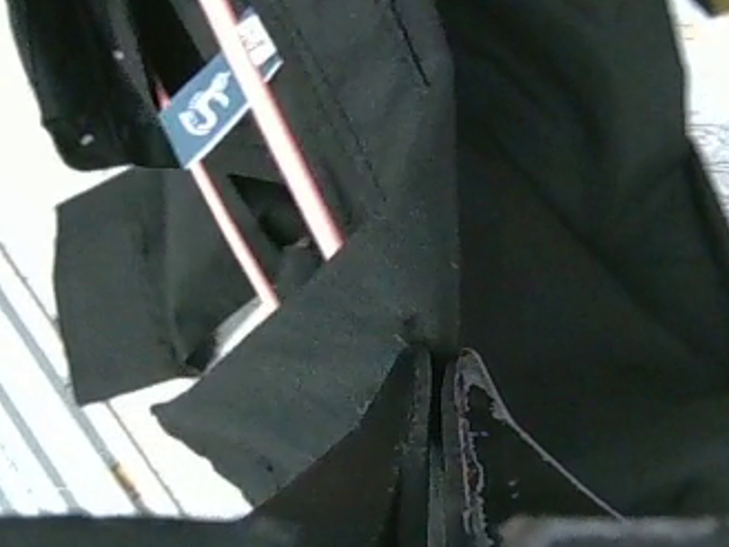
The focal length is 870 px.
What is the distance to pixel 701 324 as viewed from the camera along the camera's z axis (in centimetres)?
38.4

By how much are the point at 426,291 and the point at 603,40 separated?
0.854 feet

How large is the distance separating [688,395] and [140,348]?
27.4 cm

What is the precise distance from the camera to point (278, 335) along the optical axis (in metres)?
0.170

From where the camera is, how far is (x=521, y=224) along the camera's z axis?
1.264 feet

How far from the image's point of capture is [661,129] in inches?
14.69

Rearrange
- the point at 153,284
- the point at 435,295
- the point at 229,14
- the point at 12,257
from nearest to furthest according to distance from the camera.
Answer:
the point at 435,295
the point at 229,14
the point at 153,284
the point at 12,257

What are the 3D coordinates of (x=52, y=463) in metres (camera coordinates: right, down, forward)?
(-0.164, 0.101, 0.476)

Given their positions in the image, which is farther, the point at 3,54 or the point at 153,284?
the point at 3,54

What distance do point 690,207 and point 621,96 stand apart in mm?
64

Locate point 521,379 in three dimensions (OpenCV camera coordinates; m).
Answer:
(0.068, 0.046, 0.369)

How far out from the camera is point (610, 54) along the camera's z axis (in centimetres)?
36.4

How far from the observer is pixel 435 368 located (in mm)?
127

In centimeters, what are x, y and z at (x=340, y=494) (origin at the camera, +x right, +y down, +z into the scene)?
(-0.2, 2.1, 8.2)

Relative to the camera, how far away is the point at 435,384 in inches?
4.74

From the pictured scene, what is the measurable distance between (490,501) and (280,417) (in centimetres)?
10.4

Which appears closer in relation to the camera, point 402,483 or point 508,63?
point 402,483

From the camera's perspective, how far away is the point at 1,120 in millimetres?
513

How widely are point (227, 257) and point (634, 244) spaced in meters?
0.188

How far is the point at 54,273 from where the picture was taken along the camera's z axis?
48.4cm

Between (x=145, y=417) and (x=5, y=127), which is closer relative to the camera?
(x=145, y=417)

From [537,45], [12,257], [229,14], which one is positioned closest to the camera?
[229,14]

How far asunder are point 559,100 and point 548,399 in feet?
0.429
